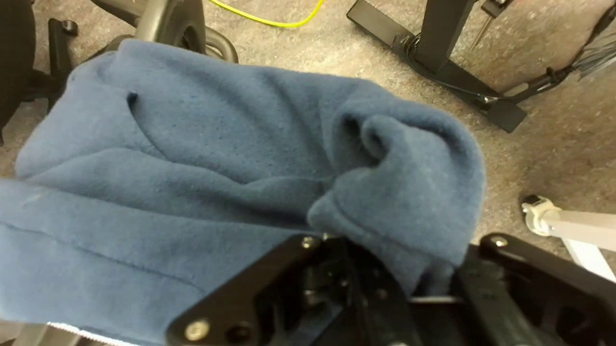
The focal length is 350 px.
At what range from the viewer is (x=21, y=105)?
1.510m

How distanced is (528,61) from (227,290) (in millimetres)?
1180

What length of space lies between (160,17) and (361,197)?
269 mm

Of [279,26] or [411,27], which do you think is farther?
[279,26]

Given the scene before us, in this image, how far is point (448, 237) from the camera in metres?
0.099

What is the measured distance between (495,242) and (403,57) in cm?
101.6

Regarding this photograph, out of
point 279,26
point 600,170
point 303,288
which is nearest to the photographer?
point 303,288

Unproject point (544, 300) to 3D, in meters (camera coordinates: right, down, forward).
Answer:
(0.069, 0.037, 0.103)

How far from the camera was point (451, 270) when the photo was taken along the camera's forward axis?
99 mm

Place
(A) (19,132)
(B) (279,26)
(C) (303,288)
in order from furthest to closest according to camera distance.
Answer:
(A) (19,132) → (B) (279,26) → (C) (303,288)

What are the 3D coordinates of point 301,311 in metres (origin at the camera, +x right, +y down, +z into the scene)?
(-0.003, 0.047, 0.120)

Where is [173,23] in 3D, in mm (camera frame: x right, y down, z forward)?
(-119, -132, 309)

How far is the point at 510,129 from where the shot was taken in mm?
948

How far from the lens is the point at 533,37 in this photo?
3.330ft

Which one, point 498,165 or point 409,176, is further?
point 498,165

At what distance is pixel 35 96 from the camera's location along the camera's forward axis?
4.367 ft

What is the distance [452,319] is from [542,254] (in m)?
0.047

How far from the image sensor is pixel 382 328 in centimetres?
7.5

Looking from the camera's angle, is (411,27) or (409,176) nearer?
(409,176)

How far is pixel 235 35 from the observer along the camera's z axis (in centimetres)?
126.0

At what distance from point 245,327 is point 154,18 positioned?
0.932ft

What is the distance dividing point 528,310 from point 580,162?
1102 millimetres

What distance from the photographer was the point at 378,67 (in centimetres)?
111.7
